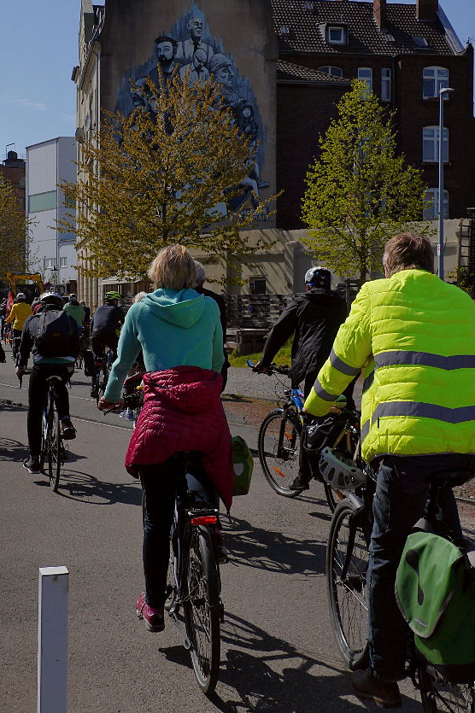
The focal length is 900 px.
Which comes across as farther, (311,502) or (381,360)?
(311,502)

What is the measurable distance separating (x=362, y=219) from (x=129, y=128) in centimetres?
887

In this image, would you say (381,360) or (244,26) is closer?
(381,360)

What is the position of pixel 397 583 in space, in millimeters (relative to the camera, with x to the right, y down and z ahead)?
(571, 810, 3254)

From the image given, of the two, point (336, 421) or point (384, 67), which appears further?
point (384, 67)

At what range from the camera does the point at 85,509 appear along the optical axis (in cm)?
767

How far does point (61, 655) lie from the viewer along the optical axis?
102 inches

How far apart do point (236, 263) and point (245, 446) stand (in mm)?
32586

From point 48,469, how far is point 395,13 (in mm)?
49272

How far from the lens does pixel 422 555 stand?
123 inches

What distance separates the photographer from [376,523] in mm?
3487

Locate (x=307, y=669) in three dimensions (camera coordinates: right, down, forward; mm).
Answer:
(329, 1461, 4265)

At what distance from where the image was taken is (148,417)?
166 inches

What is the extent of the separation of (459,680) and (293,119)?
149ft

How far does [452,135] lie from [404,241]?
48147mm

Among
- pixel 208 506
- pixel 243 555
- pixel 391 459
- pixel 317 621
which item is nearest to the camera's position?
pixel 391 459

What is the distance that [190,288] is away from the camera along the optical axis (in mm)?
4527

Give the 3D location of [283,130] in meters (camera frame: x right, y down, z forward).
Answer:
(2.37, -11.76, 46.58)

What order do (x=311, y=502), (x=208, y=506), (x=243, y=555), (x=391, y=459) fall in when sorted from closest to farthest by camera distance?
(x=391, y=459)
(x=208, y=506)
(x=243, y=555)
(x=311, y=502)

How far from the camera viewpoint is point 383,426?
3431 millimetres

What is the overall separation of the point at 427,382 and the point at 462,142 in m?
48.7

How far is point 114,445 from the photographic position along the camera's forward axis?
11.0m

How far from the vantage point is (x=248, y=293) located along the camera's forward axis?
126 ft
